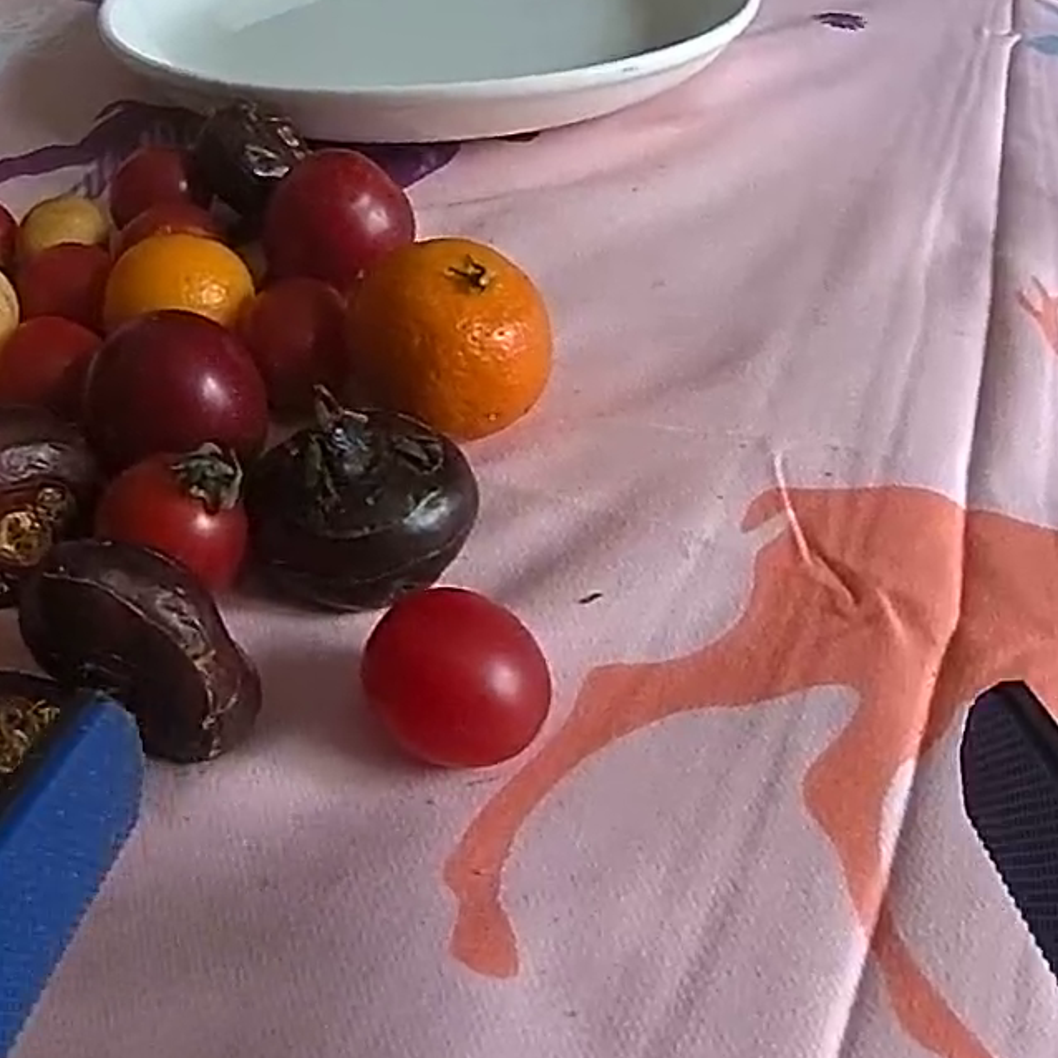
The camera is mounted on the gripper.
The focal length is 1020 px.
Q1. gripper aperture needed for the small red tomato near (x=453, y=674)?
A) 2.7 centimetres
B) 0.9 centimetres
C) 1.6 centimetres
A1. A) 2.7 centimetres

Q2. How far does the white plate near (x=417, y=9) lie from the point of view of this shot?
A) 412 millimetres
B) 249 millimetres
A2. A) 412 millimetres

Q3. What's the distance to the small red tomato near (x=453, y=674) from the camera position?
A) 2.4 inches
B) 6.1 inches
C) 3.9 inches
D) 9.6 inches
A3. B) 6.1 inches

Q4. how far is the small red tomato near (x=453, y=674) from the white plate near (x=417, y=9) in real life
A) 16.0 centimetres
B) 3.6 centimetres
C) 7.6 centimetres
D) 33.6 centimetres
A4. D) 33.6 centimetres

